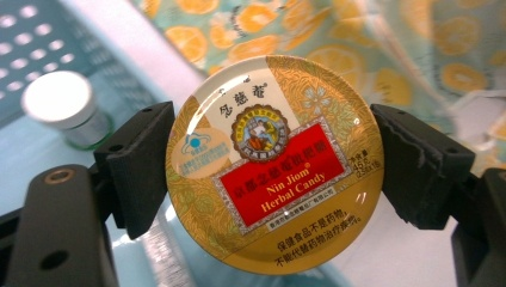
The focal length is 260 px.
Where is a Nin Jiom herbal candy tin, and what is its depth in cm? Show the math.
Position in the image: (275, 164)
Endpoints: (166, 165), (382, 165)
Apparent size = 382 - 166 = 216 px
Physical size ≈ 6.3 cm
Depth = focal length × physical size / apparent size = 260 × 6.3 / 216 = 7.6 cm
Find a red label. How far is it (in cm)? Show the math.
Position in the image: (264, 185)
Endpoints: (234, 203), (332, 148)
Apparent size = √((332 - 234)² + (203 - 148)²) = 112 px
Physical size ≈ 3.2 cm
Depth = focal length × physical size / apparent size = 260 × 3.2 / 112 = 7.4 cm
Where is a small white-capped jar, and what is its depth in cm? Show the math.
Position in the image: (59, 103)
Endpoints: (56, 129), (88, 81)
Apparent size = √((88 - 56)² + (129 - 81)²) = 58 px
Physical size ≈ 3.8 cm
Depth = focal length × physical size / apparent size = 260 × 3.8 / 58 = 17.0 cm
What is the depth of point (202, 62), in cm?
26.1
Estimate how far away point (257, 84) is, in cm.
7.5
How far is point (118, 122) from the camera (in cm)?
22.9
